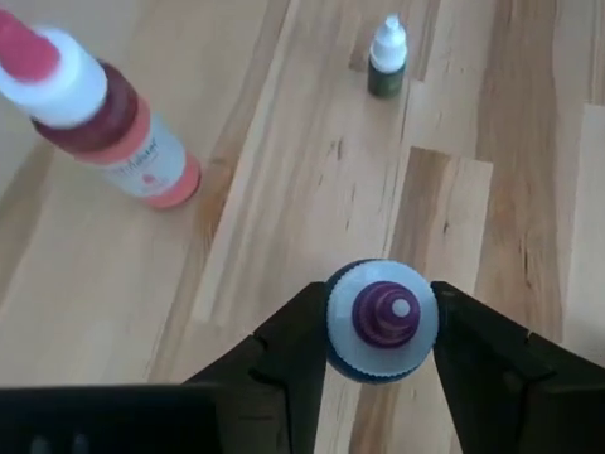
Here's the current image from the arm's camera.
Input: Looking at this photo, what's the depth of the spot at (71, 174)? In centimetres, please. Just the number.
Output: 23.0
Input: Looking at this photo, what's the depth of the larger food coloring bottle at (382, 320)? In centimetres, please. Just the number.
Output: 8.9
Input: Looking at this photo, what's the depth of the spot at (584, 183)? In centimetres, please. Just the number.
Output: 19.6
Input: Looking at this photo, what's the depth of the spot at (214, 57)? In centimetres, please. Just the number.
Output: 24.0
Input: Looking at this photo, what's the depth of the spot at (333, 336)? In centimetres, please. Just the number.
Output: 9.2
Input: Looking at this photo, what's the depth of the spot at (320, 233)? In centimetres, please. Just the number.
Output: 20.5
